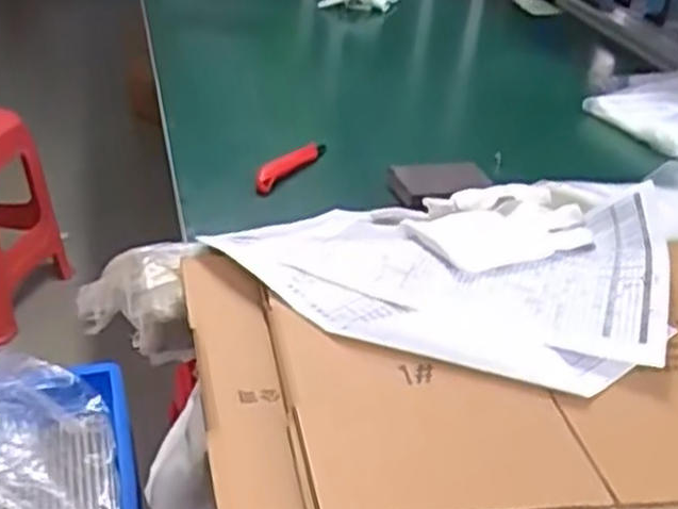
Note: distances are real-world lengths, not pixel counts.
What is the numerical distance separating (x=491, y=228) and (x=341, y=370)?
0.700 ft

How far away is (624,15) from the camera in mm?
1430

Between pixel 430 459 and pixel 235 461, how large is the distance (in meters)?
0.12

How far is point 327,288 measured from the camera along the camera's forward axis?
0.59m

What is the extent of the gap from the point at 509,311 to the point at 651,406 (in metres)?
0.11

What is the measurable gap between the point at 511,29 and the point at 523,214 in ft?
3.44

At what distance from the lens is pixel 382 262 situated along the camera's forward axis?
24.61 inches

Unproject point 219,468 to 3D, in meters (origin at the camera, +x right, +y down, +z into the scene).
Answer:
(-0.069, 0.123, 0.466)

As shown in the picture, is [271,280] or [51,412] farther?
[51,412]

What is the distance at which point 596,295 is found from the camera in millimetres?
610

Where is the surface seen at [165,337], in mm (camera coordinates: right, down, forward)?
(-132, 63, 617)

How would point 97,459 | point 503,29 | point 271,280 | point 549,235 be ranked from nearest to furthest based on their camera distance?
point 271,280 < point 549,235 < point 97,459 < point 503,29

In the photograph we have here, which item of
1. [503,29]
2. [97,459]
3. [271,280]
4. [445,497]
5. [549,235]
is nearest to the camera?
[445,497]

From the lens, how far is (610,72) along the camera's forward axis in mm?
1496

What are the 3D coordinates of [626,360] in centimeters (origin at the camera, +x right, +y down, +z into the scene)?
(18.9, 7.0, 55.3)

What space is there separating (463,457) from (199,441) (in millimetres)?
157

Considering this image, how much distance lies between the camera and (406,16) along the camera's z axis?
1807 mm

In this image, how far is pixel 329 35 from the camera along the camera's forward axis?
1812mm

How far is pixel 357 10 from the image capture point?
55.51 inches

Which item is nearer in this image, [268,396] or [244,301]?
[268,396]

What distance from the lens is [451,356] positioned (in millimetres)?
530

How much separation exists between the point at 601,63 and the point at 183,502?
1.27m

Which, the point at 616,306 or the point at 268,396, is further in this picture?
the point at 616,306
